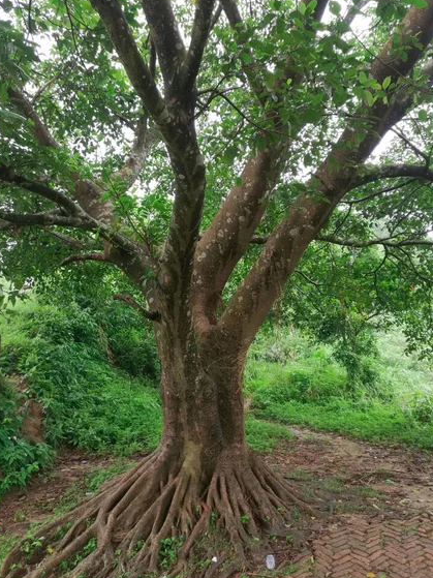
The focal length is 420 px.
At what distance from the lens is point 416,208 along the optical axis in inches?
254

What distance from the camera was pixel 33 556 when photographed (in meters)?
4.16

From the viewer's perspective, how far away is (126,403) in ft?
30.4

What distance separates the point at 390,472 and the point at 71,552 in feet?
15.2

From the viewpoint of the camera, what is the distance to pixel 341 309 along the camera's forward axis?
8974mm

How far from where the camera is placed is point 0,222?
3974 mm

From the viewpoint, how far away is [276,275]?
15.1ft

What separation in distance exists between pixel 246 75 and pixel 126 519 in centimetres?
426

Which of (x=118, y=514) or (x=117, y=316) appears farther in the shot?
(x=117, y=316)

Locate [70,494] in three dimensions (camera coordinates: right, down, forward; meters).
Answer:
(-1.92, 2.72, 5.65)

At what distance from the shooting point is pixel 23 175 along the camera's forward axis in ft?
12.4

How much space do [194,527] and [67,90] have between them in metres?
5.06

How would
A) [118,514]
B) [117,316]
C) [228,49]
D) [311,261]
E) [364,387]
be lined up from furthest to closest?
[364,387] → [117,316] → [311,261] → [118,514] → [228,49]

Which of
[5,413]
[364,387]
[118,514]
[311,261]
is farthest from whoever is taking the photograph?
[364,387]

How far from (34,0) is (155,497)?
7181mm

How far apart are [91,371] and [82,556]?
6.21 meters

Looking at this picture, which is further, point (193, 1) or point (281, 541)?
point (193, 1)

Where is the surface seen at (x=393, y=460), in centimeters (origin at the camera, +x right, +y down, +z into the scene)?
(306, 297, 733)

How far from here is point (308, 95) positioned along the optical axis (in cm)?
278

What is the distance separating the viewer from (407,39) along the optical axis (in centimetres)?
301

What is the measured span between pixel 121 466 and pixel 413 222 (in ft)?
19.2

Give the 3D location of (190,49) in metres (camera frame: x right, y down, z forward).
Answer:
(-0.16, -1.47, 2.60)
